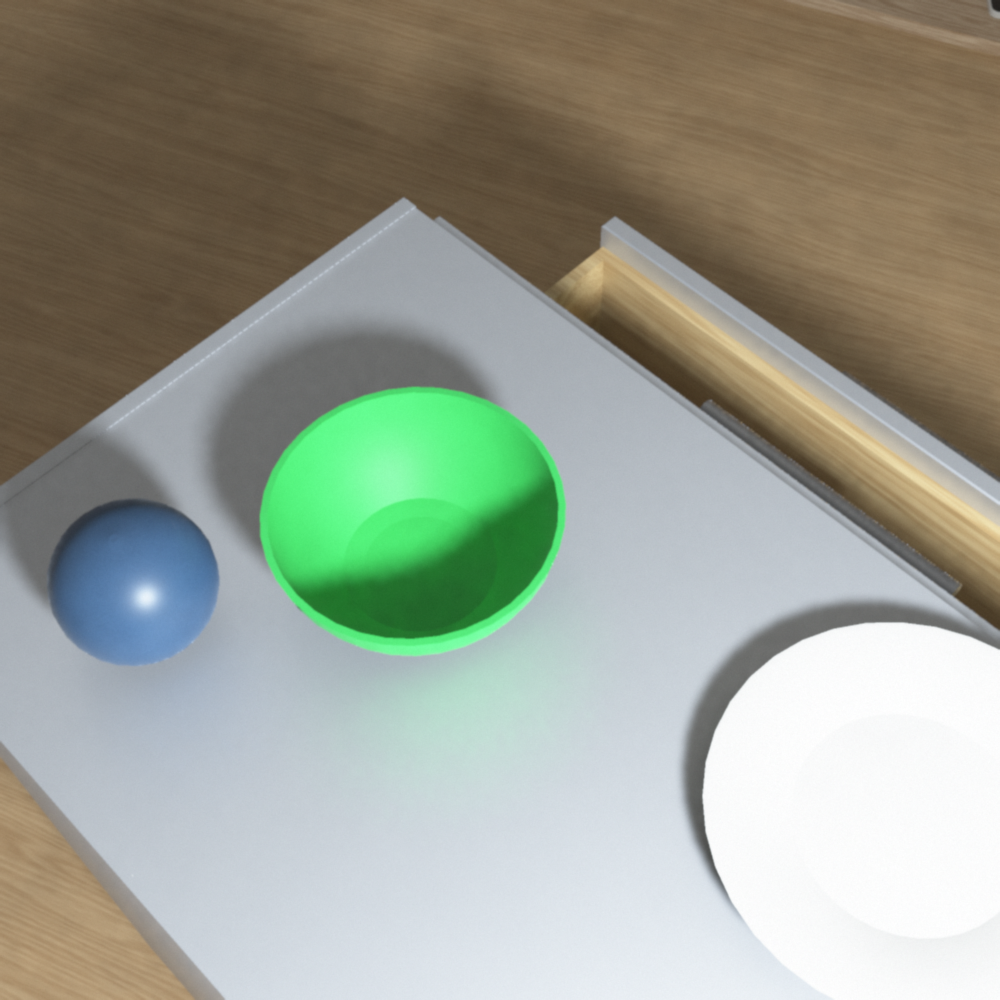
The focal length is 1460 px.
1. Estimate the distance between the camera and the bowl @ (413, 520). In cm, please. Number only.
63.9
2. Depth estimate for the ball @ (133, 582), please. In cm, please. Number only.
55.7
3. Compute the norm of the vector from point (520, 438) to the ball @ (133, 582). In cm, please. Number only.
16.9
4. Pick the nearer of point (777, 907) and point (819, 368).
point (777, 907)
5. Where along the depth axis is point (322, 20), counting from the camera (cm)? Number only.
164.3
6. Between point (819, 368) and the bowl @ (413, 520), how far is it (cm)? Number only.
30.4
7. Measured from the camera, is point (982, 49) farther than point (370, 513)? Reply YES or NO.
YES
